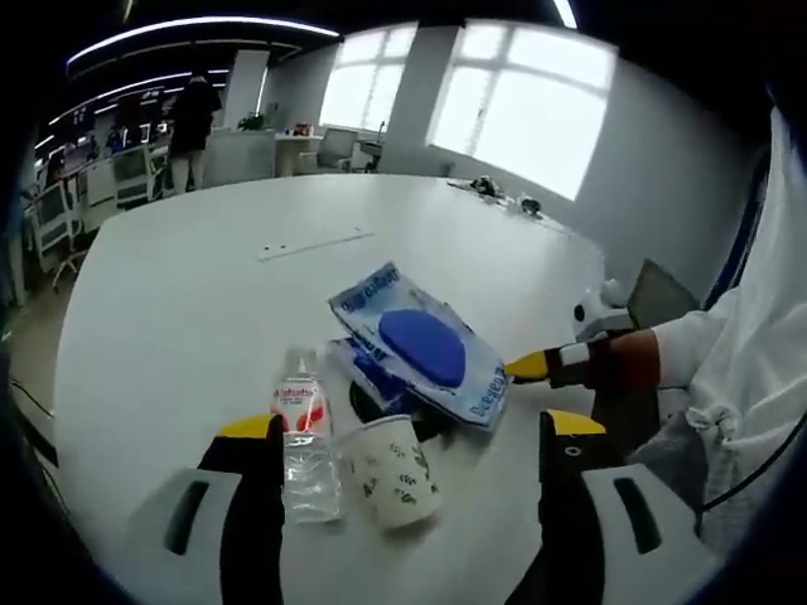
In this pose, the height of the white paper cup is 3 in.
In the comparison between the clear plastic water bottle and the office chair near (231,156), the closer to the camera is the clear plastic water bottle.
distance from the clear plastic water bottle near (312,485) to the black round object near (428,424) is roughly 5 in
